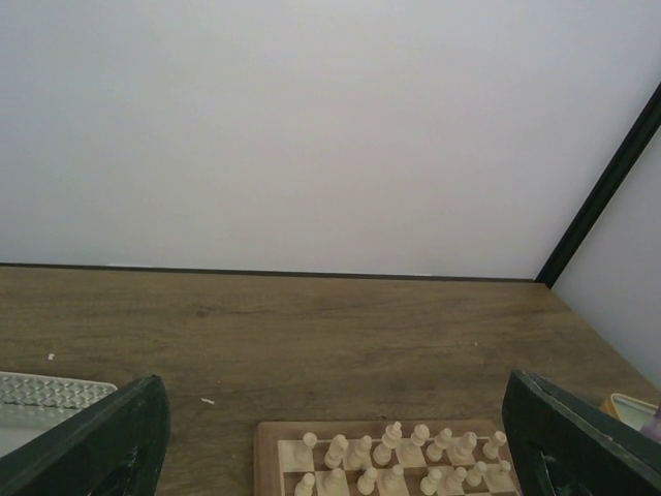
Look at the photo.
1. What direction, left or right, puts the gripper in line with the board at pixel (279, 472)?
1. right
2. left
2
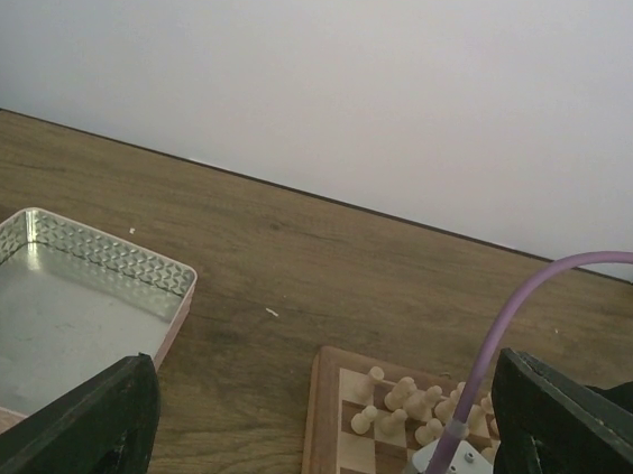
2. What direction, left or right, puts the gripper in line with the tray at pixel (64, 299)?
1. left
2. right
1
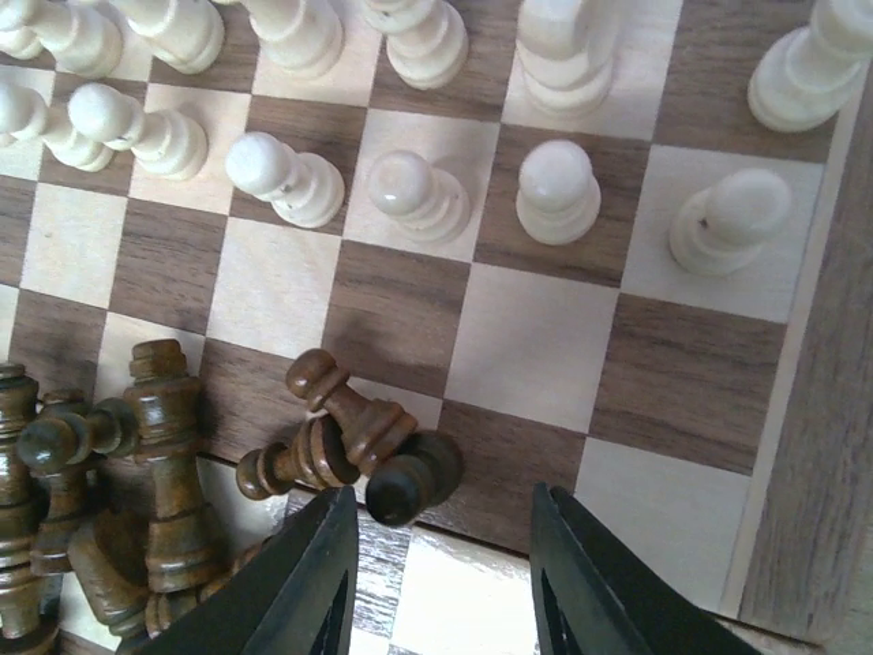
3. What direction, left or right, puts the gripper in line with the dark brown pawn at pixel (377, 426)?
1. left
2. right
1
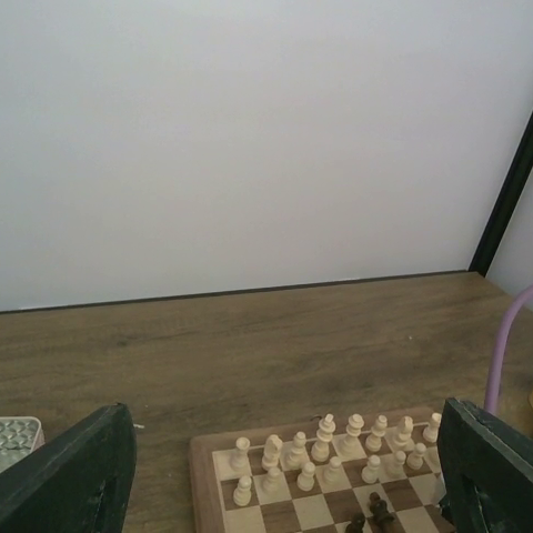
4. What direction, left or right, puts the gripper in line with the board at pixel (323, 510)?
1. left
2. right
2
